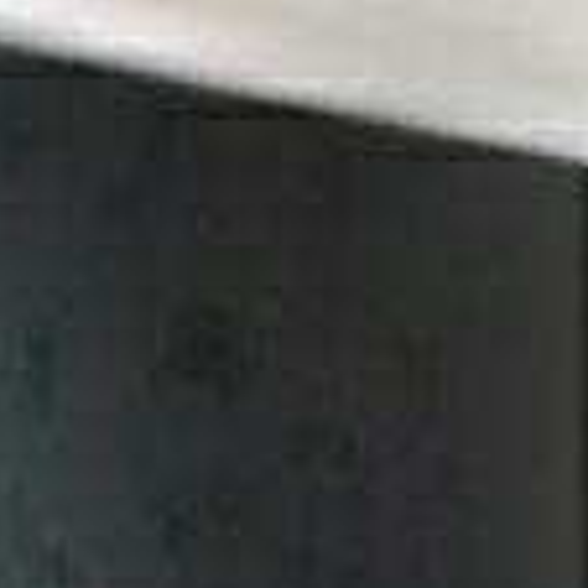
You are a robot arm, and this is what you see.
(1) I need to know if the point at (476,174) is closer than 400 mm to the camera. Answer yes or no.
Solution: Yes
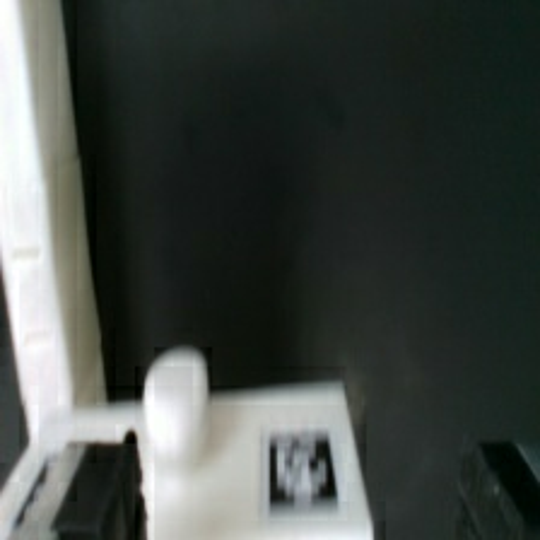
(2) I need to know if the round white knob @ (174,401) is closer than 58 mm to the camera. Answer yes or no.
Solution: No
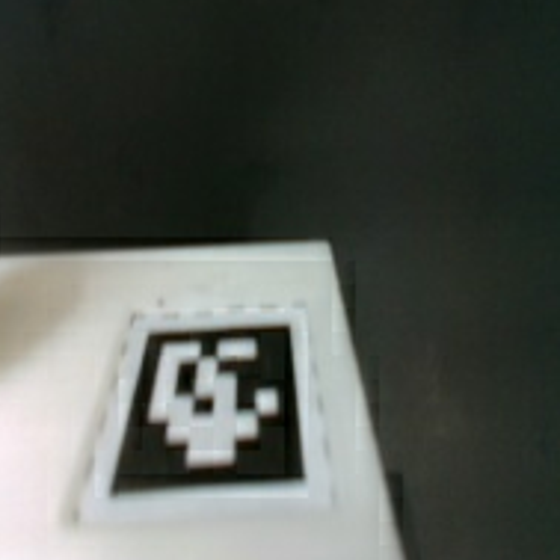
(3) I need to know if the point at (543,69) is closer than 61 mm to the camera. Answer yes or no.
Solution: No
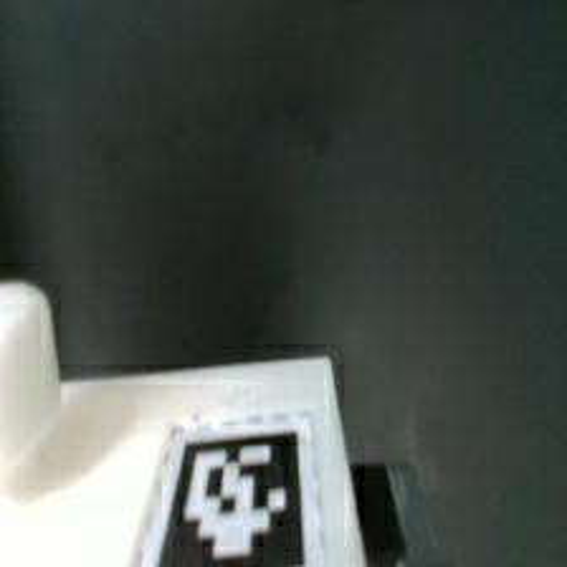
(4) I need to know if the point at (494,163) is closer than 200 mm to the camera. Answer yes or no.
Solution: Yes
